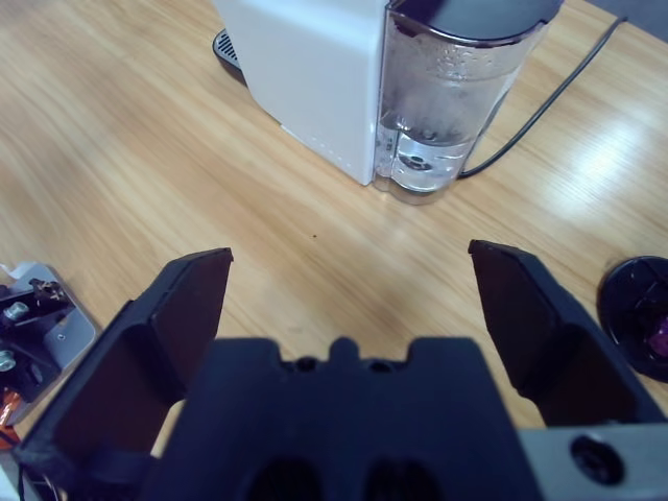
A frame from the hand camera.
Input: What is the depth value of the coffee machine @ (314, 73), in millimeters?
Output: ~235 mm.
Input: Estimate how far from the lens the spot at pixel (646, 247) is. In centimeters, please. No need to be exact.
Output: ~29 cm.
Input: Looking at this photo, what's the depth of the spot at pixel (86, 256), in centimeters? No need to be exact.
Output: ~31 cm.
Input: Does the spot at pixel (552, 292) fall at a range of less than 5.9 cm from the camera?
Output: No.
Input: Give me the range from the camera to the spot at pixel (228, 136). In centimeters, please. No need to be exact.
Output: ~35 cm.
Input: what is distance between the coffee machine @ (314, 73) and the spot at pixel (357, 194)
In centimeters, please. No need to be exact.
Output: ~12 cm.
